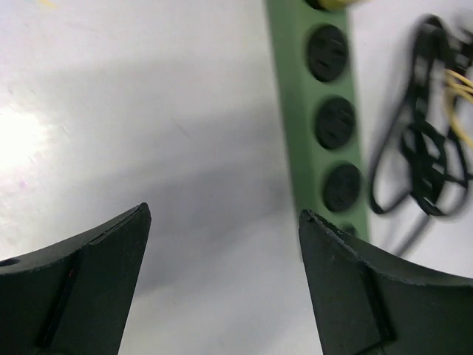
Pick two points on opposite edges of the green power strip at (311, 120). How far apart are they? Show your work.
Actual span ≈ 4.6 cm
Endpoints: (285, 124), (355, 115)
Apparent span = √((355 - 285)² + (124 - 115)²) = 71 px
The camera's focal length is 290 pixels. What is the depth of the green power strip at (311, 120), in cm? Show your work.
Depth = focal length × actual span / apparent span = 290 × 4.6 / 71 = 18.8 cm
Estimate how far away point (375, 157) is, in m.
0.243
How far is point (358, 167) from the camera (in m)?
0.199
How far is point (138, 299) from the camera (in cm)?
17.8
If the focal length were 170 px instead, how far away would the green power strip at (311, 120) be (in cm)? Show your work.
Depth = focal length × actual span / apparent span = 170 × 4.6 / 71 = 11.0 cm
